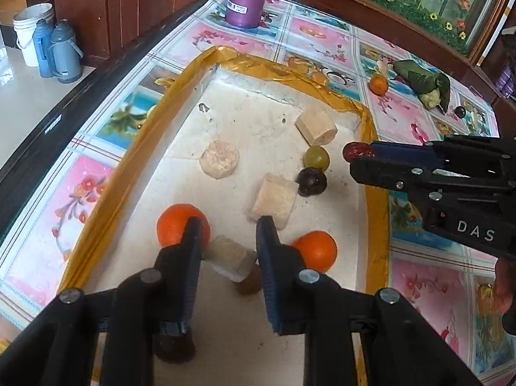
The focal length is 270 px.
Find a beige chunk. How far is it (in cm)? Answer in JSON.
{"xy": [230, 258], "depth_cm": 12.1}
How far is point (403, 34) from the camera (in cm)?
101.4
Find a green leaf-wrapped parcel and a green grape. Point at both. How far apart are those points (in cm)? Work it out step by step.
Green leaf-wrapped parcel: pixel (423, 82), depth ≈ 39.1 cm
Green grape: pixel (316, 156), depth ≈ 23.0 cm
Offset in the image plane ≈ 31.5 cm
Depth offset = 39.1 - 23.0 = 16.1 cm
Total distance = √(offset in the image plane² + depth offset²) = √(31.5² + 16.1²) = 35.4 cm
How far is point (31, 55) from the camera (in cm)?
130.9
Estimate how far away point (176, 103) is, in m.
0.215
